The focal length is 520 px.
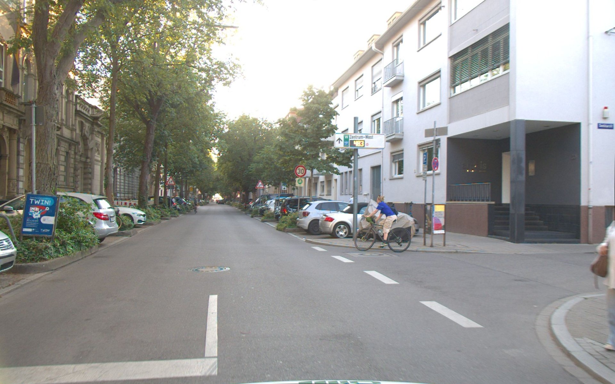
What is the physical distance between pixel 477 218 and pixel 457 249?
4.98 metres

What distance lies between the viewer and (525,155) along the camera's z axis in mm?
17658

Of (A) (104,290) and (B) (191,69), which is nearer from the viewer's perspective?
(A) (104,290)

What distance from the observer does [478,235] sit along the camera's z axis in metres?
20.2

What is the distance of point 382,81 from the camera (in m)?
32.4

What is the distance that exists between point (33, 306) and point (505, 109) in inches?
631

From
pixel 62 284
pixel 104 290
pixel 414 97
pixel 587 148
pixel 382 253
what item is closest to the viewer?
pixel 104 290

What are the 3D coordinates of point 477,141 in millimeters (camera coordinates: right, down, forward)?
(7407, -2028, 23178)

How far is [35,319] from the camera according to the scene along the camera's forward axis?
6.57m

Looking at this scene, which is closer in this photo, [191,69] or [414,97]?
[191,69]

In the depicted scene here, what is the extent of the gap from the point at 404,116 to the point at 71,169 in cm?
2233

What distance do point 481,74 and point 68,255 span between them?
16.0 m

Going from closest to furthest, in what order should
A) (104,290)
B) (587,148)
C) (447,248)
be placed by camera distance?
(104,290) < (447,248) < (587,148)

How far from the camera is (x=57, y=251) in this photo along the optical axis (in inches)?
447

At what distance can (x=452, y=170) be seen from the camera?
23.0m

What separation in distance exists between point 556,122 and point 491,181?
5615 mm

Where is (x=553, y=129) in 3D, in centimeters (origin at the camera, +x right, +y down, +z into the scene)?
(913, -216, 1961)

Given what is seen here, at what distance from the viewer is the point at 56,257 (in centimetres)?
1118

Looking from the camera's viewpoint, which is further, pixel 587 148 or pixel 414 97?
pixel 414 97

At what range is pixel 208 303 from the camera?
7415 millimetres

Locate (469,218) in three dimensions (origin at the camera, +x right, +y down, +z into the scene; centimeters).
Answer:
(634, 115, 2097)

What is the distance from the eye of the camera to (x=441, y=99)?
78.5 ft

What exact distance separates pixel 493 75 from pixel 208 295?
15.5m
